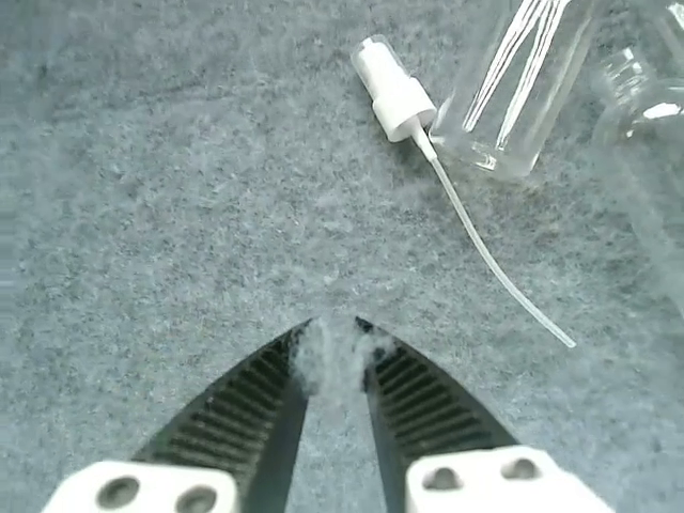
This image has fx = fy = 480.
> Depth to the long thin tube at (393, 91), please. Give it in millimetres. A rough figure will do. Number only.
194
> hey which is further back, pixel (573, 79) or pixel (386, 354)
pixel (573, 79)
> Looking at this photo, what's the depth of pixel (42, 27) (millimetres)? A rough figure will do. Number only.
254
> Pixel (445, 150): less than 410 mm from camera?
Yes.
